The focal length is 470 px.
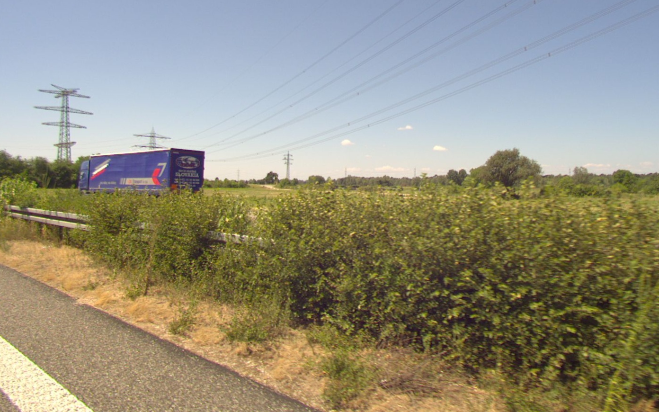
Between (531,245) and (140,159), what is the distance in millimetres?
34833

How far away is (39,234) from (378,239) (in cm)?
880

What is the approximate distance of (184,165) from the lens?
99.5 feet

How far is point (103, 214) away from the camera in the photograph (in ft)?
27.7

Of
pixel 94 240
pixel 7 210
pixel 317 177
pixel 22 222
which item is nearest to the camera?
pixel 317 177

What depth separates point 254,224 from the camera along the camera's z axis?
22.0 feet

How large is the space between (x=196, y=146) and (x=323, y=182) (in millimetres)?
27087

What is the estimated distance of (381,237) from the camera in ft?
48.4

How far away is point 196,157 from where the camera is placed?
100ft

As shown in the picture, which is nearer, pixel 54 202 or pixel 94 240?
pixel 94 240

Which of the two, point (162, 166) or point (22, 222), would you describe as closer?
point (22, 222)

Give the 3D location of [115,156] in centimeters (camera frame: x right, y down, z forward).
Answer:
(-1670, -378, 3750)

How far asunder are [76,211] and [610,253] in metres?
9.96

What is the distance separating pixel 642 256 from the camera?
9.49 ft

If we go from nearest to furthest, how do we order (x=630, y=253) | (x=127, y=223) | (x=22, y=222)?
1. (x=630, y=253)
2. (x=127, y=223)
3. (x=22, y=222)

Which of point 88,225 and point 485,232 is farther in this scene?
point 88,225

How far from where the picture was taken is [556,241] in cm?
330

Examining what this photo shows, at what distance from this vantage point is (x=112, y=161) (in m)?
37.7

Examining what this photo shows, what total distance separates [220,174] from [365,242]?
823 inches

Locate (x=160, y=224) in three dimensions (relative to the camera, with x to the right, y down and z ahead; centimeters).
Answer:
(-262, 26, 748)

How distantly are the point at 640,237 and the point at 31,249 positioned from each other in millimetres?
11151

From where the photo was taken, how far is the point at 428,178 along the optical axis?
13.8 ft

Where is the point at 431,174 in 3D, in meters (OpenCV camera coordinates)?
(0.95, -0.29, 4.33)
